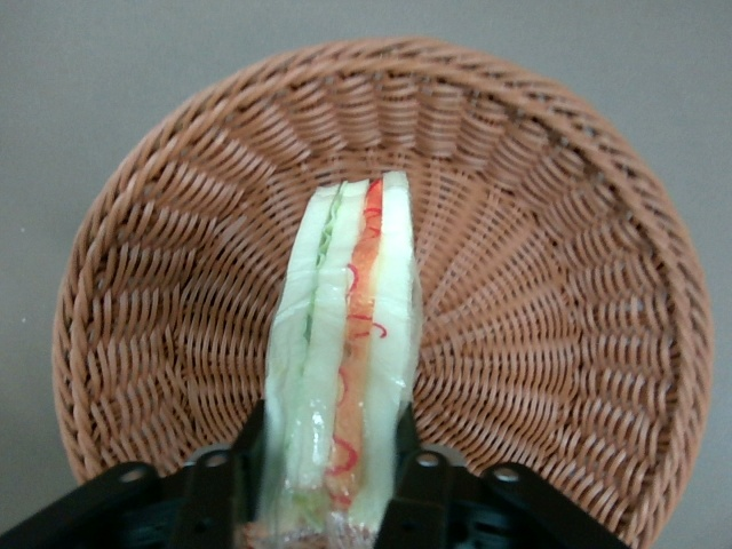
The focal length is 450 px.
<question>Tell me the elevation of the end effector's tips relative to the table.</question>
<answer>The tips are 9 cm up.</answer>
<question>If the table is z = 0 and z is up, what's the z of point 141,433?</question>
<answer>It's 3 cm up.</answer>
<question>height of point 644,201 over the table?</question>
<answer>It's 6 cm up.</answer>
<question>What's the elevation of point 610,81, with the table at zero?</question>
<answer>It's 0 cm up.</answer>
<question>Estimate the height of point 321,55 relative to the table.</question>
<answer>It's 6 cm up.</answer>
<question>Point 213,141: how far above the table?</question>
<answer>Its height is 5 cm.</answer>
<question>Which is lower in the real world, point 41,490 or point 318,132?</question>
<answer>Point 41,490 is lower.</answer>
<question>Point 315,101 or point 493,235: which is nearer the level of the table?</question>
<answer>It's point 493,235.</answer>
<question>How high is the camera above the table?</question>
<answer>The camera is at 25 cm.</answer>
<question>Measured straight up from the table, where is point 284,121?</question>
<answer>Its height is 4 cm.</answer>
